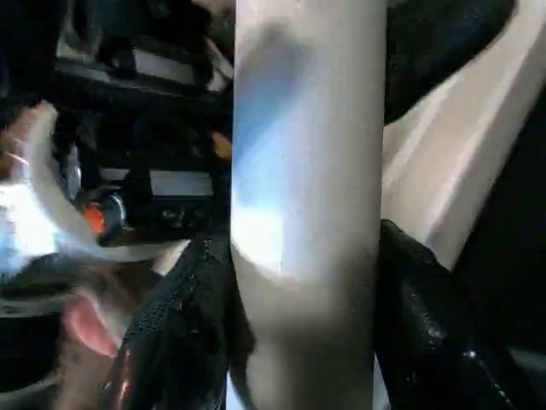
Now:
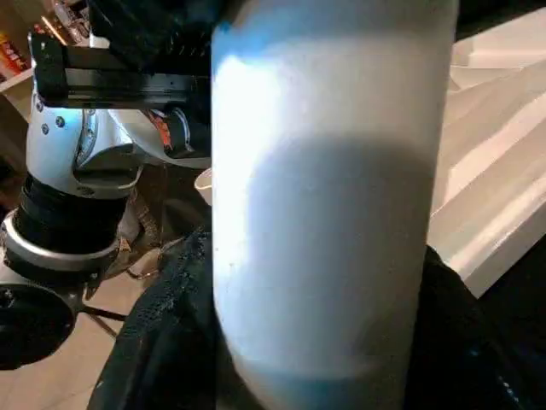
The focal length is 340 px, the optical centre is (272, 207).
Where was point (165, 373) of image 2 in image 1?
on the gripper
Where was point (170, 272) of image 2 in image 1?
on the gripper
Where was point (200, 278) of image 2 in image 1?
on the gripper
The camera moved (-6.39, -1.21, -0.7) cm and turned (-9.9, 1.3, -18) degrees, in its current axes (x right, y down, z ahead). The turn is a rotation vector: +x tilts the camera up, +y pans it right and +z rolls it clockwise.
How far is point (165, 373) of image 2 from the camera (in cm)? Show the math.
Same point in image 1: it moves with the camera, so can't triangulate
Depth ≈ 6.0 cm
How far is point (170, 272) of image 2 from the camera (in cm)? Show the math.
Same point in image 1: it moves with the camera, so can't triangulate
Depth ≈ 7.5 cm
